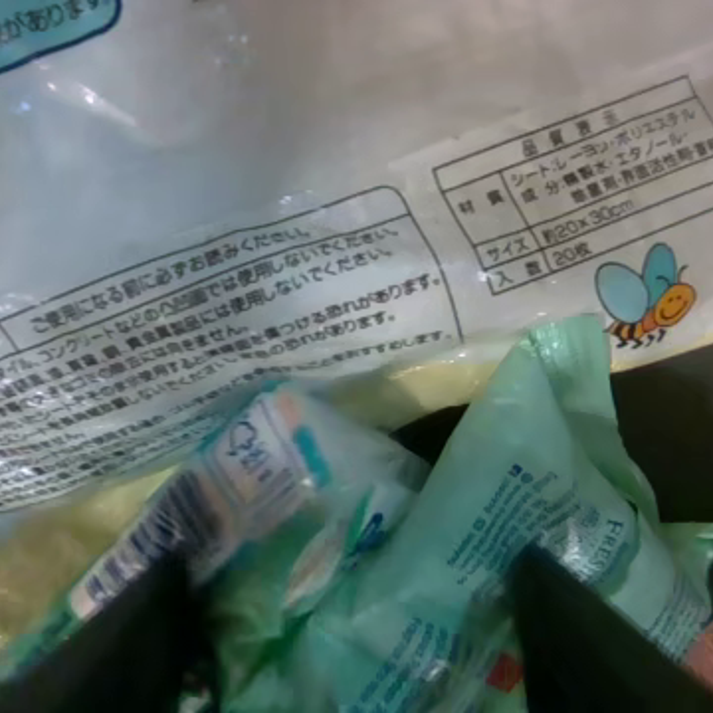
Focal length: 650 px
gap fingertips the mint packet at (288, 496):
22 millimetres
